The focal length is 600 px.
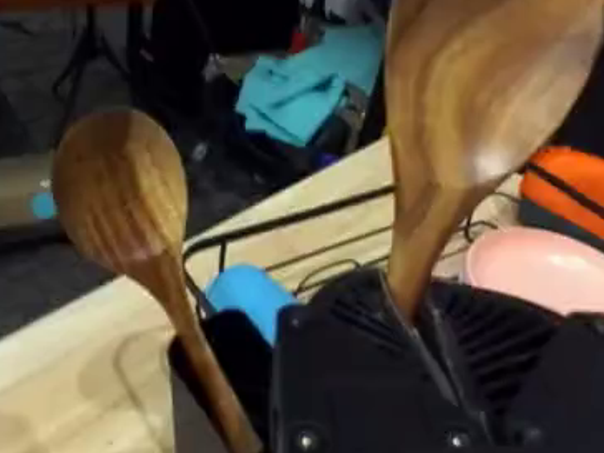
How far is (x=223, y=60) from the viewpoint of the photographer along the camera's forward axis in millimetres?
2333

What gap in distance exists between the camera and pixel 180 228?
30.9 cm

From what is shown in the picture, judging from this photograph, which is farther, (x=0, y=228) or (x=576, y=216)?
(x=0, y=228)

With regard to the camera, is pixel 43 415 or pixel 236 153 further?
pixel 236 153

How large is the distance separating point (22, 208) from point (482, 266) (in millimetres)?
1494

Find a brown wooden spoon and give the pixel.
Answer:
(488, 78)

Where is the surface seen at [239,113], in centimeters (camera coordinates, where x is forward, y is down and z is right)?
(220.2, -41.2, -22.9)

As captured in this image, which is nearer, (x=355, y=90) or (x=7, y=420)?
(x=7, y=420)

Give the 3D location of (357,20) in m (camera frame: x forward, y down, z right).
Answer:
(2.358, -0.794, 0.212)

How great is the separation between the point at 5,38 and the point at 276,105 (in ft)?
5.12

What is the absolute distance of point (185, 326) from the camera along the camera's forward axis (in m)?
0.32

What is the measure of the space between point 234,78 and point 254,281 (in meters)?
1.97

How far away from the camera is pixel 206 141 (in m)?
2.32

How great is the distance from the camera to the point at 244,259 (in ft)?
1.88

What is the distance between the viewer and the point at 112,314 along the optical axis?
1.604ft

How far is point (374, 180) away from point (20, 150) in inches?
71.27

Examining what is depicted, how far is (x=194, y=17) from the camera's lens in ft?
7.46

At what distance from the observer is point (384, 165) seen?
0.76m
